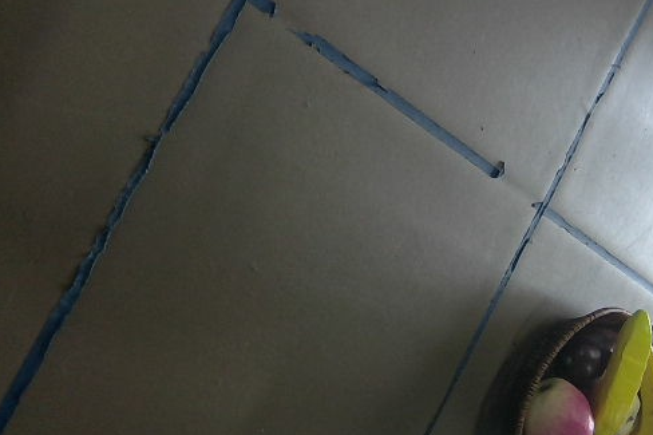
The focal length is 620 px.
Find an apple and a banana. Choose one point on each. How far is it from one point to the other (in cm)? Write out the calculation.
Apple: at (558, 423), depth ≈ 65.5 cm
Banana: at (618, 386), depth ≈ 68.7 cm
Difference in the image plane ≈ 8.0 cm
Depth difference = 68.7 − 65.5 = 3.2 cm
Straight-line distance = √(difference in the image plane² + depth difference²) = √(8.0² + 3.2²) = 8.6 cm
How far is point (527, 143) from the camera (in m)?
0.612
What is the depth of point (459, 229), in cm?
58.4
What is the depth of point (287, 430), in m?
0.516
